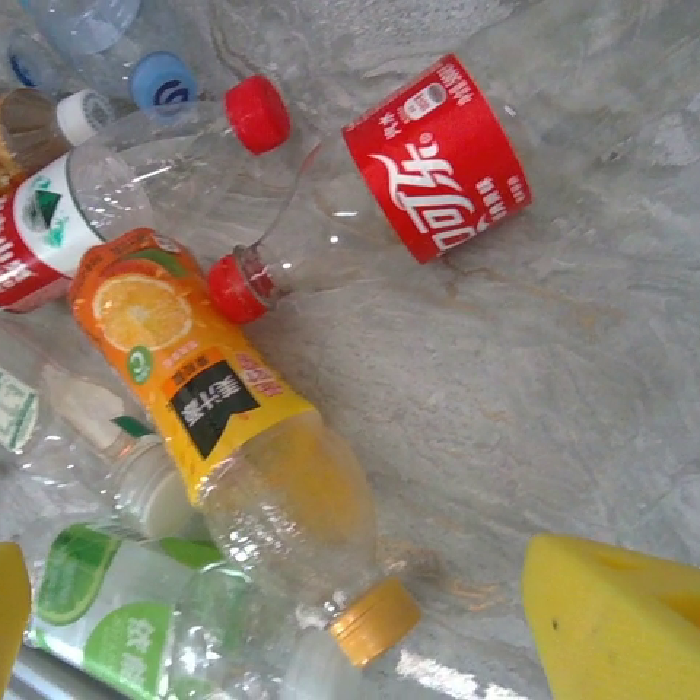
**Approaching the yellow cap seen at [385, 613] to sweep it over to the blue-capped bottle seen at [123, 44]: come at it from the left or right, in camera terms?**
right

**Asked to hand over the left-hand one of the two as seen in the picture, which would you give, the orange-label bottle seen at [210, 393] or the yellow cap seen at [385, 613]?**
the orange-label bottle

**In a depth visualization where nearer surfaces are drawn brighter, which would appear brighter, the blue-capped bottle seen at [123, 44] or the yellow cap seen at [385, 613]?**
the yellow cap

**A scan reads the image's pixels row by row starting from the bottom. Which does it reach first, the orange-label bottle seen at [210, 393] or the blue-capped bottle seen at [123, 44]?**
the orange-label bottle

